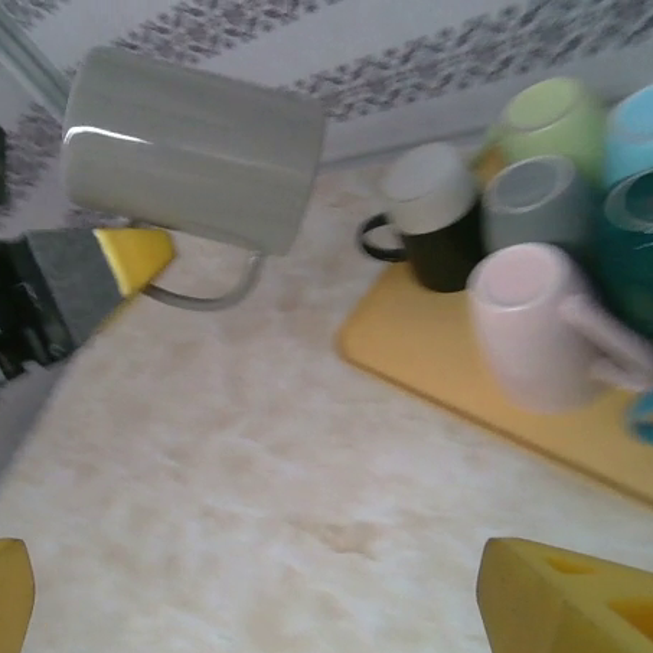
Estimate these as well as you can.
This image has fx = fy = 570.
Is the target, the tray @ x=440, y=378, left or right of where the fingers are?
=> right
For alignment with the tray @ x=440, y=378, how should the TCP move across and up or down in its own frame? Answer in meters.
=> right by 0.151 meters, then down by 0.144 meters
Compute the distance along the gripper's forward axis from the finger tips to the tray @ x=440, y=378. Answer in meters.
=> 0.330 meters
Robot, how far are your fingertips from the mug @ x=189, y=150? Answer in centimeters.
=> 20.5 centimeters
